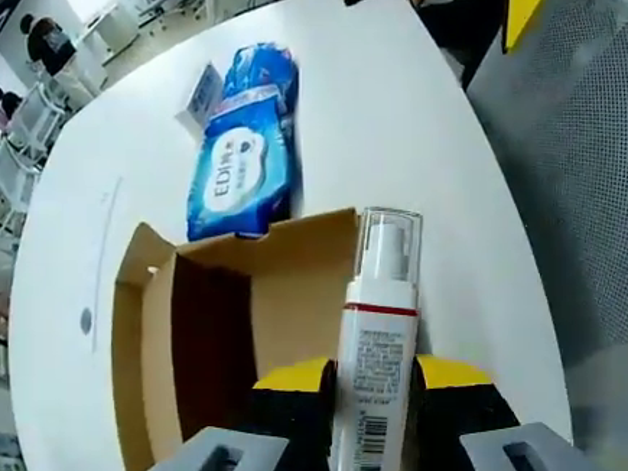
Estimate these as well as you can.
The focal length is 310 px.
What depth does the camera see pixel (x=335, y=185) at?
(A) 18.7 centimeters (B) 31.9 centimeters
(B)
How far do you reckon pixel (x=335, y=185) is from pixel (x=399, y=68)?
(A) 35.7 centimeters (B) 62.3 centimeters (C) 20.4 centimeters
(C)
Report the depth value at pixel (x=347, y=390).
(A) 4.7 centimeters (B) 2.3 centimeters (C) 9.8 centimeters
(C)
